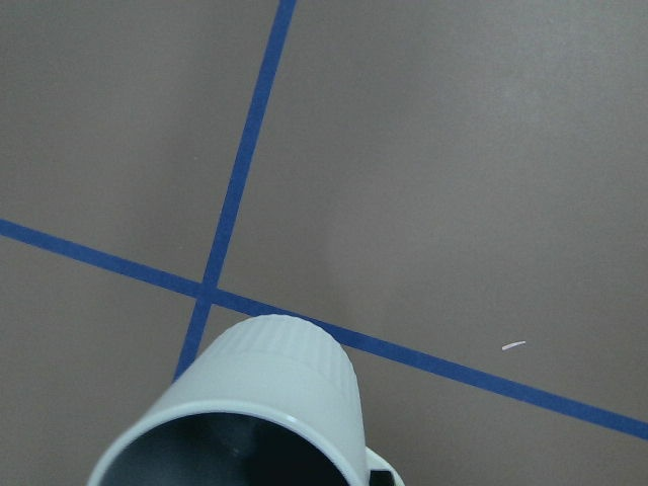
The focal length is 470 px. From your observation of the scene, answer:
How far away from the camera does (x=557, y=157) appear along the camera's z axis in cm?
27.8

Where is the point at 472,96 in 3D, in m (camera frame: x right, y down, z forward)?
(0.088, -0.087, 0.280)

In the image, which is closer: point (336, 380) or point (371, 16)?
point (336, 380)

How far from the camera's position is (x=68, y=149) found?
292mm

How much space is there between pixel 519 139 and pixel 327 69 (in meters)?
0.123

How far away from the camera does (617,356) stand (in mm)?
278

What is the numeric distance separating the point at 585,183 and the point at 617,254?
0.046 metres

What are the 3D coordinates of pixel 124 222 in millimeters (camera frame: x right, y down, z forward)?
(-125, -12, 291)

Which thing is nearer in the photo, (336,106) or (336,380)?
(336,380)

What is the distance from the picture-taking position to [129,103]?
0.290 meters

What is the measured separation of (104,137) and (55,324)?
0.400 feet

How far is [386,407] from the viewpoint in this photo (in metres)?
0.286

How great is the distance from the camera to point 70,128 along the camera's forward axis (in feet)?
0.958

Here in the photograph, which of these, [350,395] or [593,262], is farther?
[593,262]

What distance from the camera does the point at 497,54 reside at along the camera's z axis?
278mm

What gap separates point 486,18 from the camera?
0.278 metres

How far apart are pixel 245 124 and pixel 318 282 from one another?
4.22 inches

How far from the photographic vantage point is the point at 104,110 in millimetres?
291

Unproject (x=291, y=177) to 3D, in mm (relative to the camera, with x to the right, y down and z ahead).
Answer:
(-21, -39, 286)

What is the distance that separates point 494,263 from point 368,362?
97 mm

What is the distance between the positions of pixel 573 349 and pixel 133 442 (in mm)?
252
